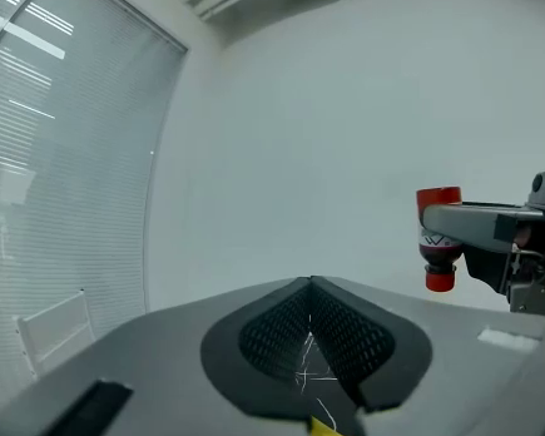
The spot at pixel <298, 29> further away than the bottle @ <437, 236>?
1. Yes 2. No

1. Yes

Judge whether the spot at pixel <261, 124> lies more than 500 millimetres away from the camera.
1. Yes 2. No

1. Yes

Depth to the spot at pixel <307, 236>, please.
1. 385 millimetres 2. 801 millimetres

2. 801 millimetres

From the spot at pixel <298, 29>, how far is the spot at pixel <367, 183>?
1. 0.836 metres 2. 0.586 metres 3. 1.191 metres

3. 1.191 metres

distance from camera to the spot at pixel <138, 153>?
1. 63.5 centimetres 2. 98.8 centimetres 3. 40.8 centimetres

2. 98.8 centimetres

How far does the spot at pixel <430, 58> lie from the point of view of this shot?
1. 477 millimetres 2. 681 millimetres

1. 477 millimetres

